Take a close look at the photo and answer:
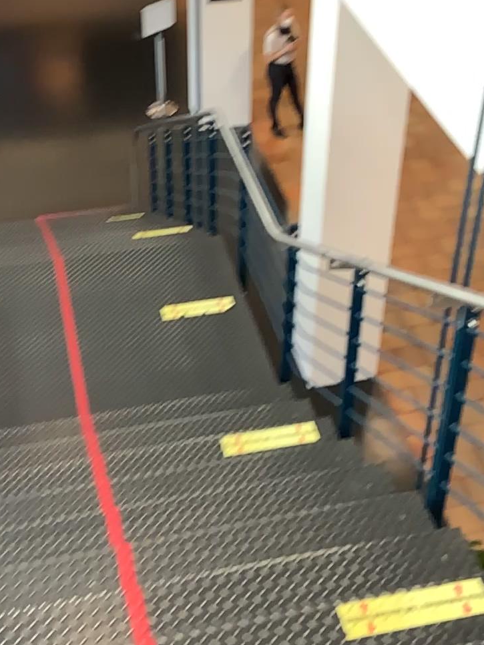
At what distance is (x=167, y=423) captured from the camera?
4.93 m

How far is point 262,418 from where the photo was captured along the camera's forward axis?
15.9ft

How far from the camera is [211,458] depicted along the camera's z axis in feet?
14.1

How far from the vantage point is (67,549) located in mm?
3565

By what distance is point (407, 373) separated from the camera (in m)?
4.12

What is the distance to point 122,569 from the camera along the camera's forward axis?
2546 millimetres

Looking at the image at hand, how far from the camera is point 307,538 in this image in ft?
11.3

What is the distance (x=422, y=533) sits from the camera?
133 inches
